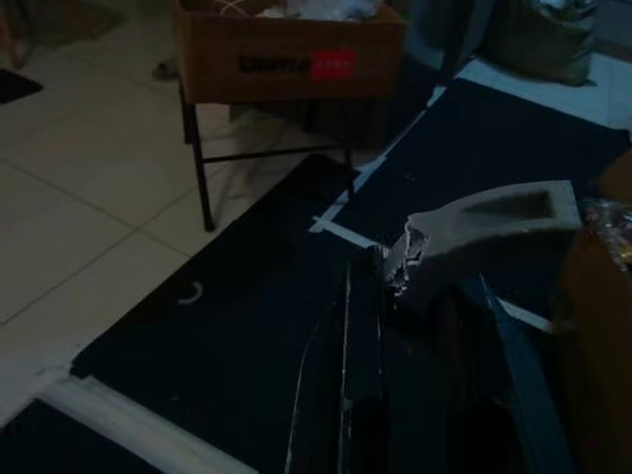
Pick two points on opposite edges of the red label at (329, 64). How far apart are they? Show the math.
Physical size ≈ 9.1 cm
Endpoints: (311, 64), (355, 64)
Size in the image = 355 − 311 = 44 px
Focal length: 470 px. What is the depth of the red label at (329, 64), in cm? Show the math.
Distance from the camera = focal length × physical size ÷ size in the image = 470 × 9.1 ÷ 44 = 97.2 cm
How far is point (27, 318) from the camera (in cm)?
91.6
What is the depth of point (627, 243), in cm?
83.2
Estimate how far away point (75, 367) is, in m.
0.85
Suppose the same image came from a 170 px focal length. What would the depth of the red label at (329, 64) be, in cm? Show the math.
Distance from the camera = focal length × physical size ÷ size in the image = 170 × 9.1 ÷ 44 = 35.2 cm
